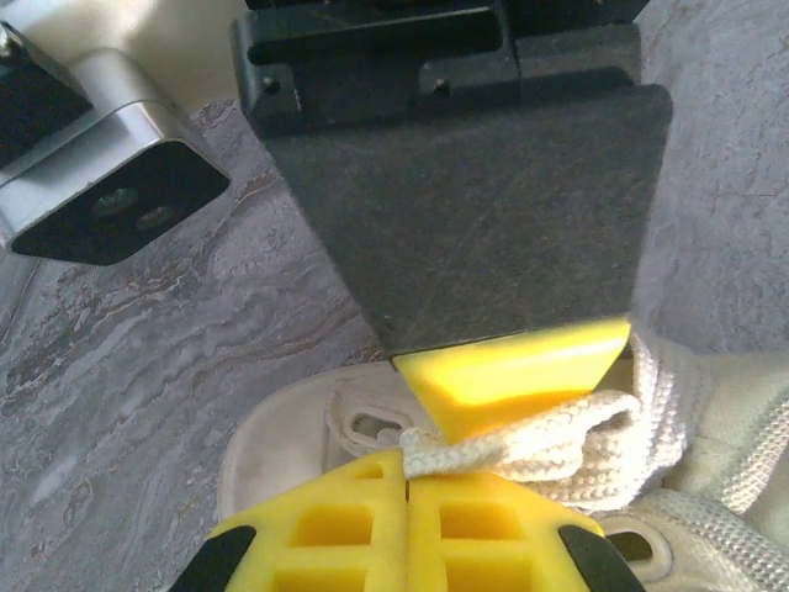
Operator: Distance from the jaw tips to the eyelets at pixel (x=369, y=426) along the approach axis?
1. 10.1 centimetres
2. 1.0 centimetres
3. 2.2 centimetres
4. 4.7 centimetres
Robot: 4.
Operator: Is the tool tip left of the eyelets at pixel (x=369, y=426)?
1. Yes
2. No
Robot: 2.
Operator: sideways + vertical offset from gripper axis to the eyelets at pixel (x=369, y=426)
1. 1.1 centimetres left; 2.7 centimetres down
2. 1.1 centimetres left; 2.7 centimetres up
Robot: 1.
